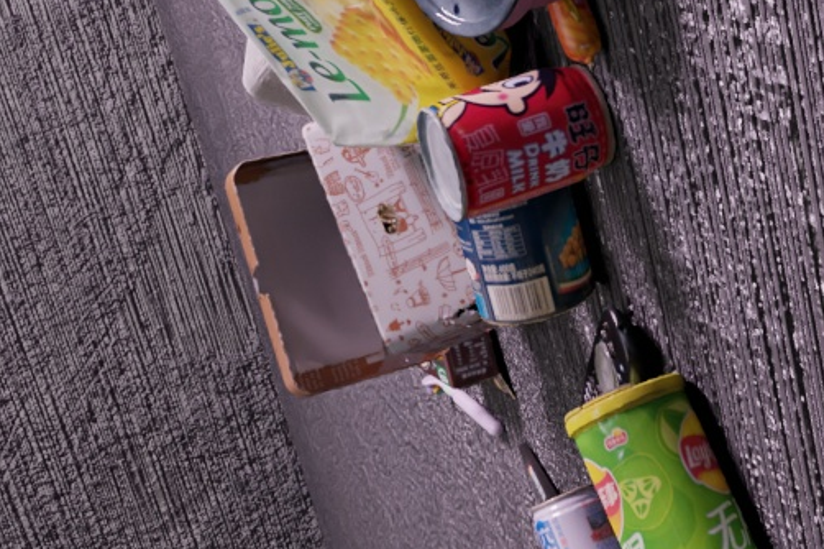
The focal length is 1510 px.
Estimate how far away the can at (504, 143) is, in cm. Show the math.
Opposite edges: (426, 172), (610, 109)
True size ≈ 10.7 cm
Size in pixels = sqrt((610 - 426)^2 + (172 - 109)^2) = 194 px
Depth = focal length * true size / size in pixels = 1510 * 10.7 / 194 = 83.3 cm
